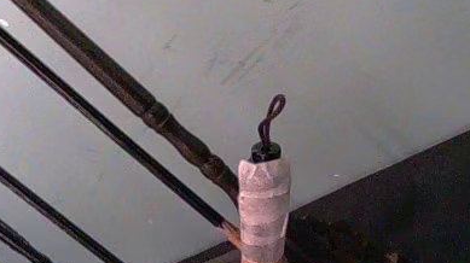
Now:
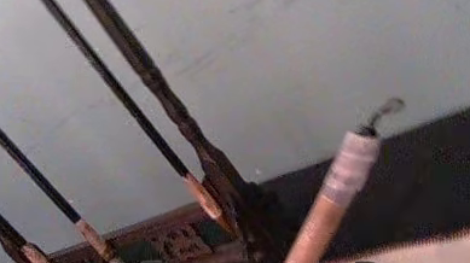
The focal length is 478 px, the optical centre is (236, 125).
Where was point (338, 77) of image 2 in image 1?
[414, 56]
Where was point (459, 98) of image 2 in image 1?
out of view
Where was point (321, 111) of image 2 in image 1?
[400, 99]
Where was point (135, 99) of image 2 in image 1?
[188, 114]
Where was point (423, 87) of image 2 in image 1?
out of view
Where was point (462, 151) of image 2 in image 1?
out of view
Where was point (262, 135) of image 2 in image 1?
[334, 135]
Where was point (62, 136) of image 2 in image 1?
[126, 160]
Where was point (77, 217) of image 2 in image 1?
out of view
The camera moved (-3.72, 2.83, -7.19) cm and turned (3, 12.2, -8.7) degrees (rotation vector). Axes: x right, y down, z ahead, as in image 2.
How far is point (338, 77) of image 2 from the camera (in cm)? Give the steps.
Same point in image 1: (414, 56)
Lens distortion: small
Corrected for the turn = (414, 56) rotated by (-3, -12.2, 8.7) degrees = (311, 103)
Parallax in x = 311 - 338 = -27 px
Pixels from centre = 311 - 236 = 75 px
Depth = (focal length × move right - pixels from centre × move ahead) / parallax = (478 × (-3.72) - 75 × (-7.19)) / (-27) = (-1778.16 - (-539.25)) / (-27) = -1238.91 / (-27) = 45.9 cm
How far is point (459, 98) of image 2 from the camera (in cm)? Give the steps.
Same point in image 1: out of view, so can't triangulate
Depth by eye ≈ 43.6 cm
